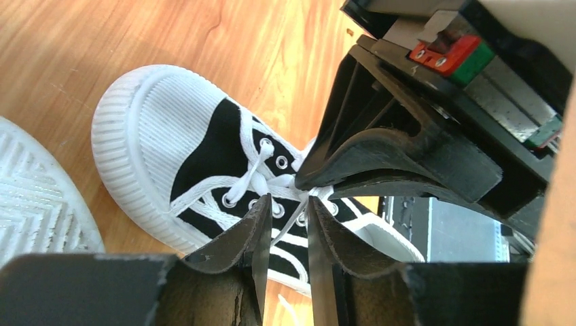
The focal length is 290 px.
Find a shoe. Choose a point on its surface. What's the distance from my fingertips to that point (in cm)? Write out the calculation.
Where the fingertips would meet: pixel (290, 200), depth ≈ 14.9 cm
Shoe: pixel (191, 157), depth ≈ 15.9 cm
Forward = object depth - fingertip depth = 15.9 - 14.9 = 1.0 cm
Right of the fingertips ≈ -5.4 cm
Down from the fingertips ≈ -2.2 cm
Total distance = √(forward² + right² + down²) = √(1.0² + (-5.4)² + (-2.2)²) = 5.9 cm
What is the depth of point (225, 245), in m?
0.083
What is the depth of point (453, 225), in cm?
50.0
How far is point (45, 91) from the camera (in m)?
0.152
